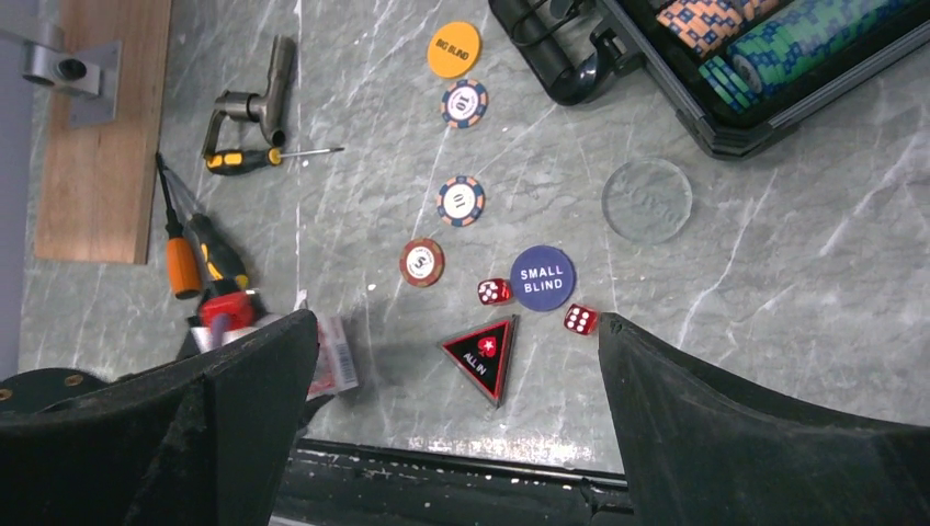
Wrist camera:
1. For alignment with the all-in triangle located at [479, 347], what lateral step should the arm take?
0.010 metres right
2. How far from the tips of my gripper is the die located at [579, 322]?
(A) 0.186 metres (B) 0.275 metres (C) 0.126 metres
(A)
